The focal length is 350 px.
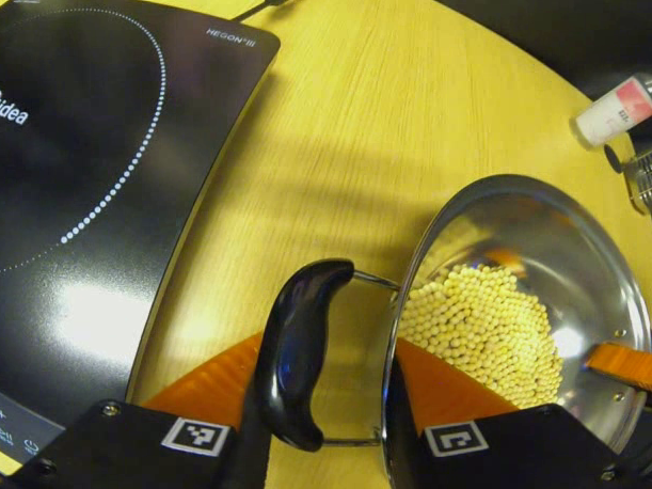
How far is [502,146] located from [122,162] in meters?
0.313

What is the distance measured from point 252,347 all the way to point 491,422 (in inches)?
3.70

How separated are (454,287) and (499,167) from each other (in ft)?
0.492

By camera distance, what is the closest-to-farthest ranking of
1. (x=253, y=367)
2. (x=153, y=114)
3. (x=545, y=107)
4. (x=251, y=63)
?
(x=253, y=367) < (x=153, y=114) < (x=251, y=63) < (x=545, y=107)

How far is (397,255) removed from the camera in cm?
21.7

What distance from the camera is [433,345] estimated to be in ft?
0.622

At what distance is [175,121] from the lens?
14.7 cm

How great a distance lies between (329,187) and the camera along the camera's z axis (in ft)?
0.702

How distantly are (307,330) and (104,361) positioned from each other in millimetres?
94

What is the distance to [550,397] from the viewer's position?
0.659ft

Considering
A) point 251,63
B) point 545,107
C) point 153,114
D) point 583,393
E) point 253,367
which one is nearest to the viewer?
point 253,367

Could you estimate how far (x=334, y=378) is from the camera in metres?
0.180

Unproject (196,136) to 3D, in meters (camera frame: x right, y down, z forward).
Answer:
(-0.064, -0.058, 0.150)

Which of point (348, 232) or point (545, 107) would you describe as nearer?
point (348, 232)

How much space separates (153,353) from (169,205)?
91 mm

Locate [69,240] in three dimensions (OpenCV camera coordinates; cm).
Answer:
(-11.4, 0.3, 12.1)

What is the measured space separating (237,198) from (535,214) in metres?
0.186

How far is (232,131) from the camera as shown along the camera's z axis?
160 mm

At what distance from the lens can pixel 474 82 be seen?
0.991ft

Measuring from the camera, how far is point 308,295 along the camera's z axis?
118mm

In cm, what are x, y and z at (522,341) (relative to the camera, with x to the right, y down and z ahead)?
(14.1, 8.5, 21.1)

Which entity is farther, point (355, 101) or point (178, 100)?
point (355, 101)

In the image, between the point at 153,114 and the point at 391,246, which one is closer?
the point at 153,114
